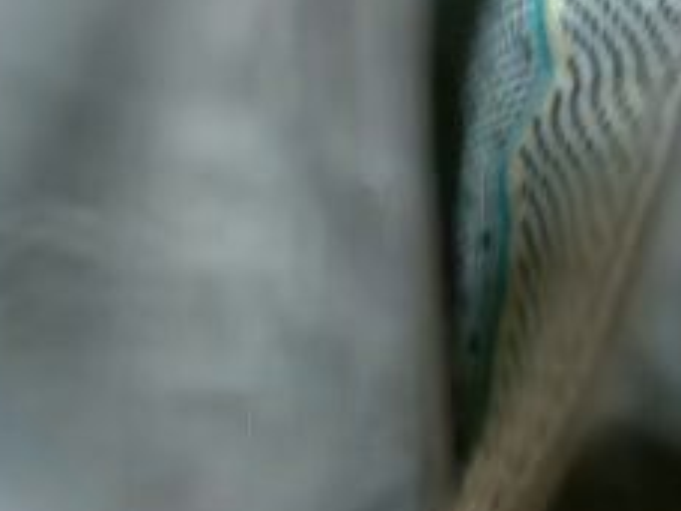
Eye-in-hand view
Based on this photo, what's the distance between the surface at x=631, y=434 and the surface at x=374, y=392, in millimeters? About 46 mm
Based on this photo, what's the distance between the surface at x=315, y=13 and the surface at x=132, y=127, in millimeters? About 40 mm
Based on this photo, what's the distance between the surface at x=312, y=276 and the surface at x=192, y=416, in millimeters? About 37 mm
how far away is the surface at x=374, y=392 from the camera in this shot
Use millimeters. About 177 mm
From the camera's point of view, is the surface at x=631, y=434 or the surface at x=55, y=336 farther away? The surface at x=55, y=336
Estimate the camera's range to the surface at x=132, y=127. Use millimeters. About 184 mm
